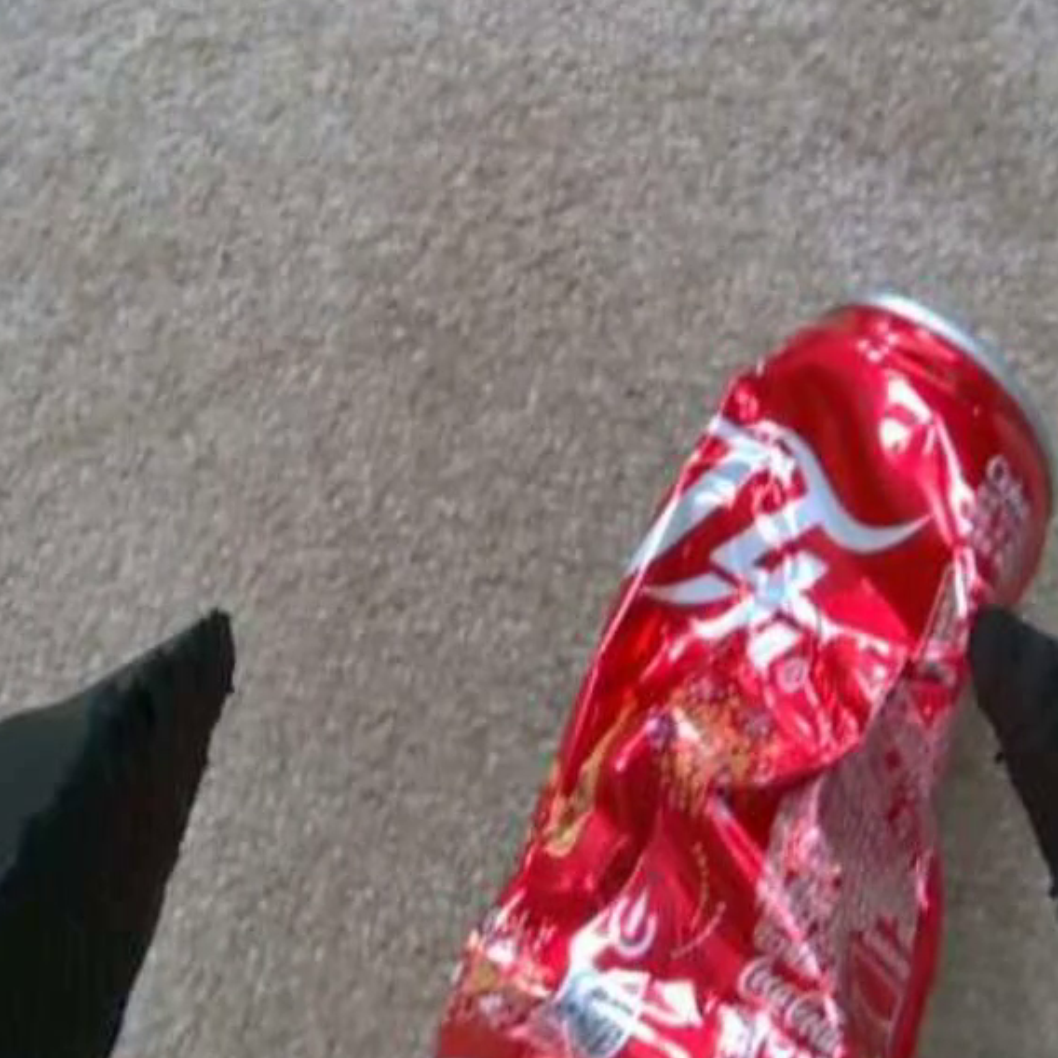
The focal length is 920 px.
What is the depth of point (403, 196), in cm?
23.6
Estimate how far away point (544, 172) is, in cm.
23.5
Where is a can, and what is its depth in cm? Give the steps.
Pixel: (755, 781)
Opposite edges: (568, 725), (936, 818)
Apparent span = √((936 - 568)² + (818 - 725)²) = 380 px
Real span ≈ 6.6 cm
Depth = focal length · real span / apparent span = 920 · 6.6 / 380 = 16.0 cm
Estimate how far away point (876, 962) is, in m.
0.147
